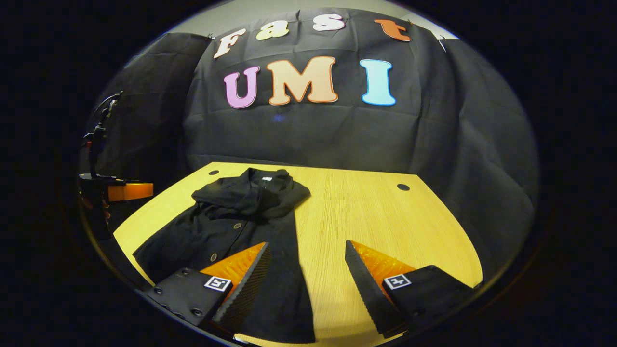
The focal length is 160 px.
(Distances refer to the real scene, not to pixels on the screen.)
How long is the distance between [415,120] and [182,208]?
1.006 meters

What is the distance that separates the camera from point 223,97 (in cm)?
73.5

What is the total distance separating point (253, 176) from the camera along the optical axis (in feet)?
1.986

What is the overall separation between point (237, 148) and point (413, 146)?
0.976 meters

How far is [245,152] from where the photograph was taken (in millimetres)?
886

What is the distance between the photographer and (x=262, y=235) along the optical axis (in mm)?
323

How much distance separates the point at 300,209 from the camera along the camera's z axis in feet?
1.327

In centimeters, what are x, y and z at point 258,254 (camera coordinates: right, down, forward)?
(-3.9, 6.2, 11.8)

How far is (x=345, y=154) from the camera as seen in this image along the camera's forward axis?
2.475ft

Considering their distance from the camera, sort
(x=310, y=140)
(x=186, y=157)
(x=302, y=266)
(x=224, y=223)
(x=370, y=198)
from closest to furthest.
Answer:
(x=302, y=266) → (x=224, y=223) → (x=370, y=198) → (x=310, y=140) → (x=186, y=157)

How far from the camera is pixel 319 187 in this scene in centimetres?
50.4

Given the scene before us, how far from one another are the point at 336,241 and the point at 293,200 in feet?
0.571

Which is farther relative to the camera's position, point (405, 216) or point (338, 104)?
point (338, 104)

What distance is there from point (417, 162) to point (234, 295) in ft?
2.836

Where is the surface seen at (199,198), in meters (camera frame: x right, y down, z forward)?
(-0.292, 0.031, 0.368)

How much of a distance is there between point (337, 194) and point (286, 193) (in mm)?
151

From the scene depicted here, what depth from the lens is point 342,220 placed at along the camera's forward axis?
14.15 inches

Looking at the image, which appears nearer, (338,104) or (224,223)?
(224,223)

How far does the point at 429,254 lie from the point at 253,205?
0.417 metres

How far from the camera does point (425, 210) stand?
0.365m

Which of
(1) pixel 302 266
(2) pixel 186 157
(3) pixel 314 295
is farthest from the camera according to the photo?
(2) pixel 186 157

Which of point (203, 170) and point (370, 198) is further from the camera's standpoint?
point (203, 170)

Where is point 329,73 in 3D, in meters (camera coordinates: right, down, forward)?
(0.117, -0.629, 0.567)
